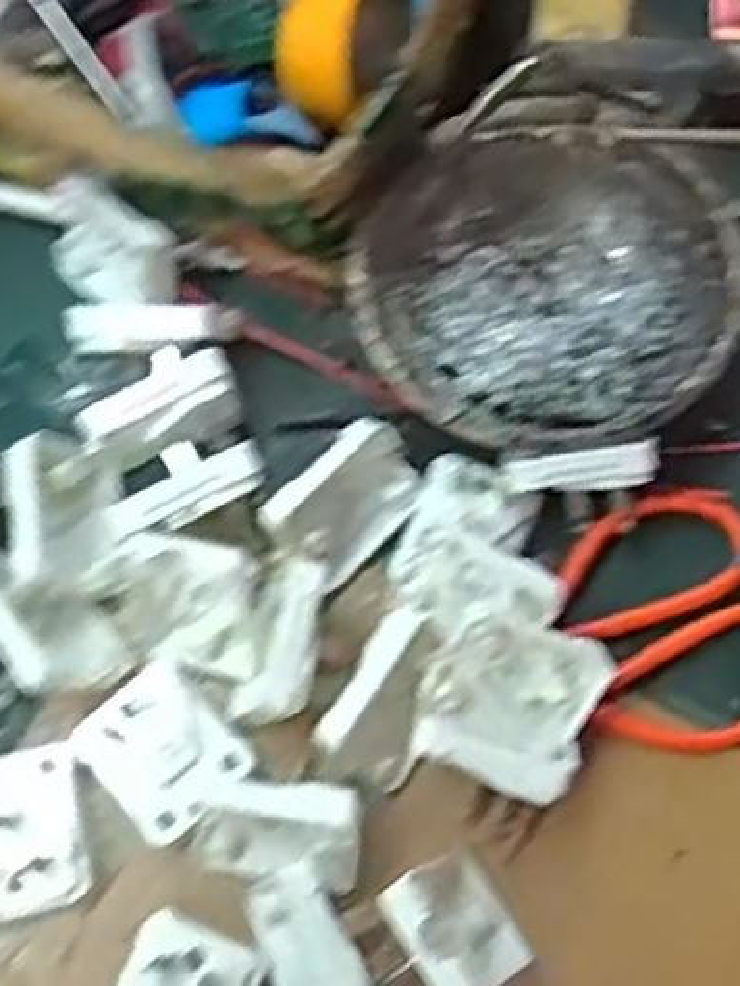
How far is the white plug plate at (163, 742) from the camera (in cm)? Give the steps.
Opposite edges: (97, 707), (198, 821)
Actual size ≈ 4.7 cm
Apparent size = sqrt((198 - 97)^2 + (821 - 707)^2) = 152 px
Focal length ≈ 1240 px
Distance = focal length * actual size / apparent size = 1240 * 4.7 / 152 = 38.3 cm
